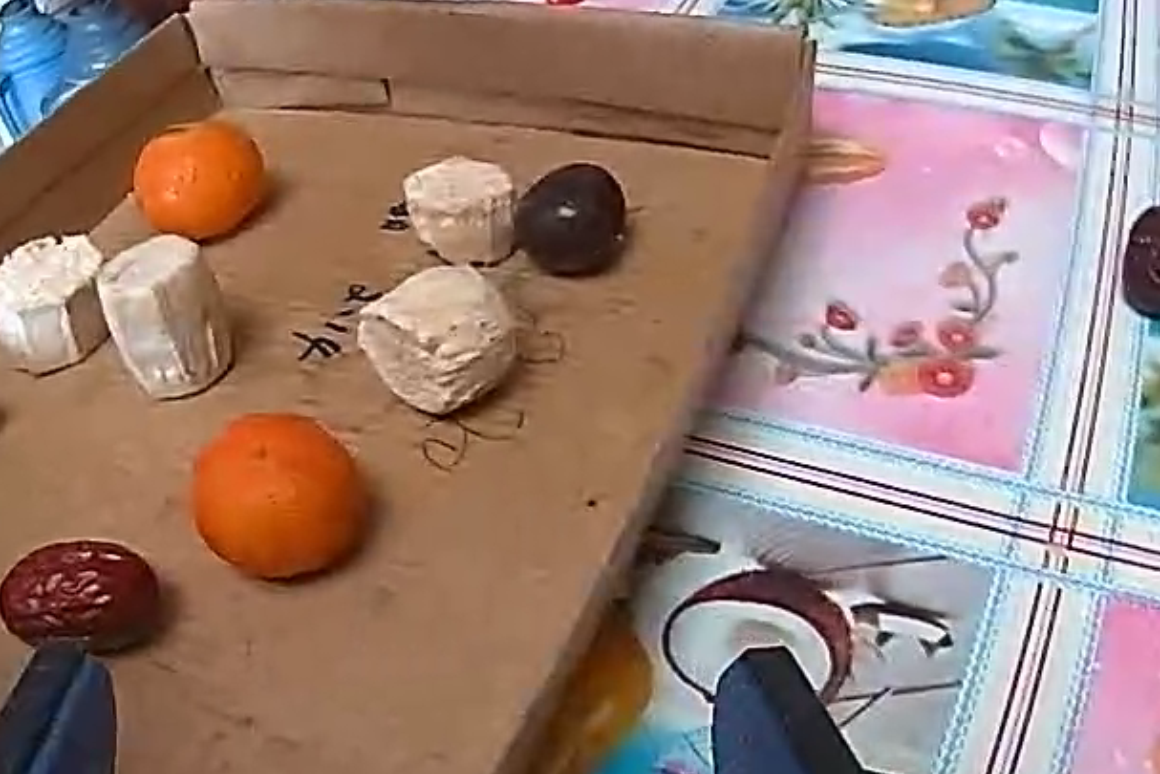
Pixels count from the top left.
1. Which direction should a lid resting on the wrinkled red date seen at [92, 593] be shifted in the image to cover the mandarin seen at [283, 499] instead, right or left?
right
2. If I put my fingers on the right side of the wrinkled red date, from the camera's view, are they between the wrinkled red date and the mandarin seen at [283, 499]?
yes
